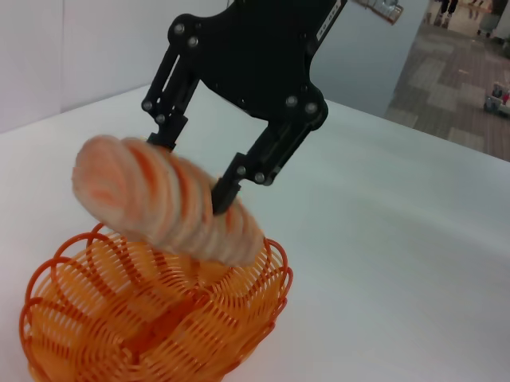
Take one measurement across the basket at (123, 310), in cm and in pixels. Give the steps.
Physical span ≈ 14.2 cm
Edge pixels: (25, 303), (285, 303)
Span in pixels = 285 − 25 = 260 px
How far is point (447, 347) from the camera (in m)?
0.35
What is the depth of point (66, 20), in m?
0.50
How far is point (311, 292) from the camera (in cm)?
37.3
